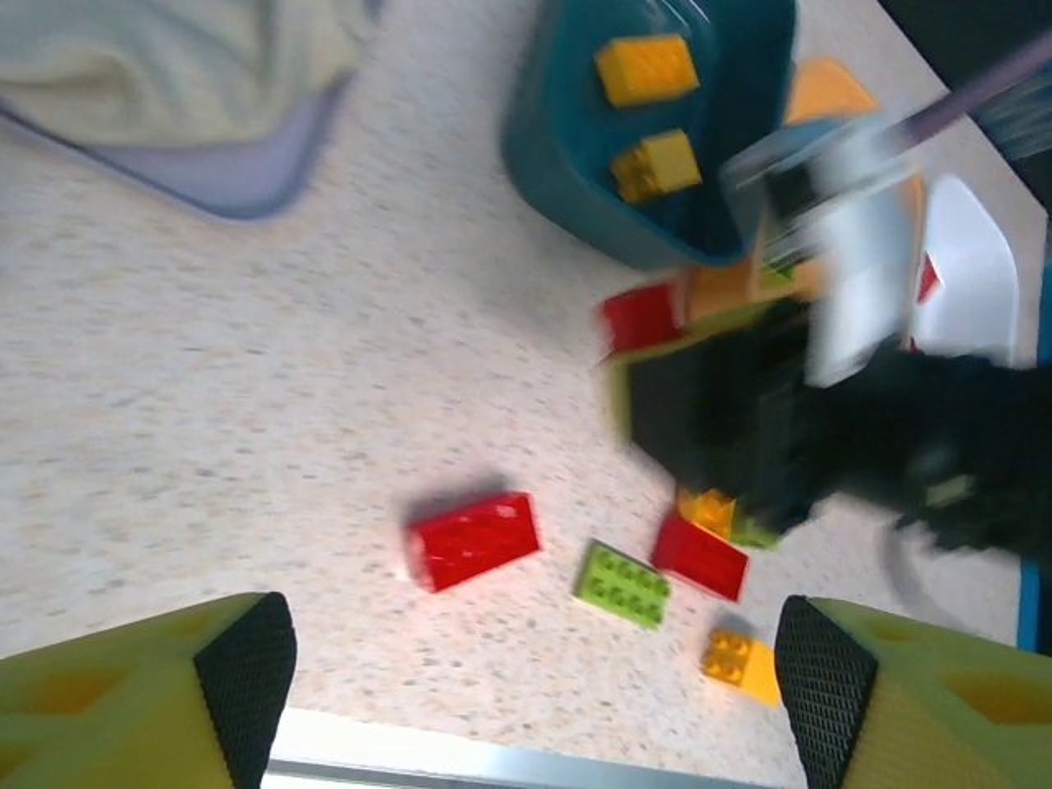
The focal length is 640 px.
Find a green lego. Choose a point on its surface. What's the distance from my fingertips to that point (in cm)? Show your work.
Where the fingertips would meet: at (534, 628), depth ≈ 9.3 cm
Green lego: at (615, 582), depth ≈ 37.2 cm
Ahead = object depth - fingertip depth = 37.2 - 9.3 = 27.9 cm
Right of the fingertips ≈ 5.1 cm
Down from the fingertips ≈ 7.6 cm
Distance = √(ahead² + right² + down²) = √(27.9² + 5.1² + 7.6²) = 29.4 cm
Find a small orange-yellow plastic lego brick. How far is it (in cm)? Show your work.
Location: (740, 661)
Edges: (736, 686), (757, 642)
Apparent size = √((757 - 736)² + (686 - 642)²) = 49 px
Actual size ≈ 3.0 cm
Depth = focal length × actual size / apparent size = 640 × 3.0 / 49 = 39.2 cm
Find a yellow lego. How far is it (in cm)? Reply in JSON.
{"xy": [645, 69], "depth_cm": 39.9}
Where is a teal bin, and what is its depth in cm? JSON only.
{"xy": [735, 94], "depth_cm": 43.4}
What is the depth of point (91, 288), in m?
0.256
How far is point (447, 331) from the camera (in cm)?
34.0
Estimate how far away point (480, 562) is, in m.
0.314
